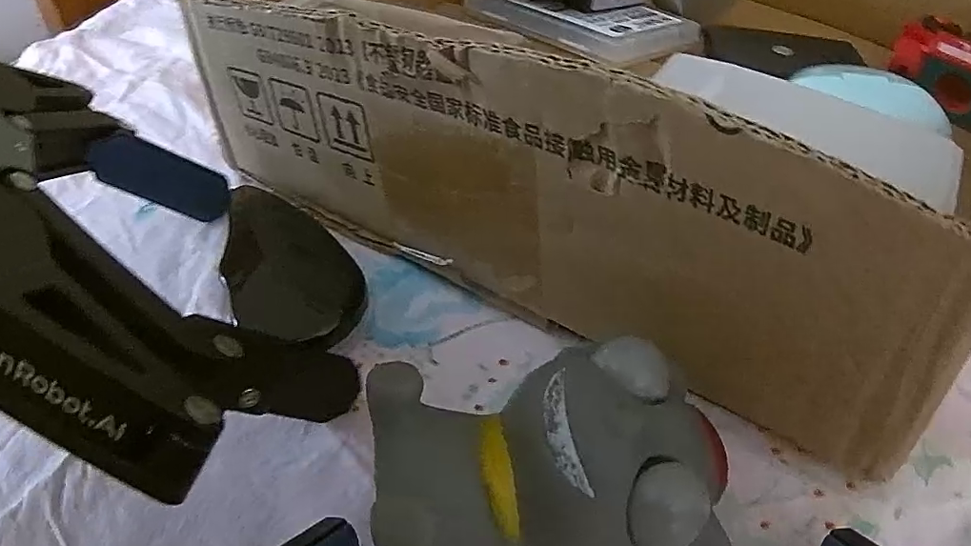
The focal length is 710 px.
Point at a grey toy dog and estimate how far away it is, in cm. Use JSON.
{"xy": [601, 476], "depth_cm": 11.4}
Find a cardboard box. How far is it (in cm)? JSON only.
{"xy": [807, 295], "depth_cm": 13.1}
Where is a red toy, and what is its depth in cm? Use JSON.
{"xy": [966, 71], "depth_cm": 23.0}
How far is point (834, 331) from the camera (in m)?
0.132
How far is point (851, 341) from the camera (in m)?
0.131
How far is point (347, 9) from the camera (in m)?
0.196
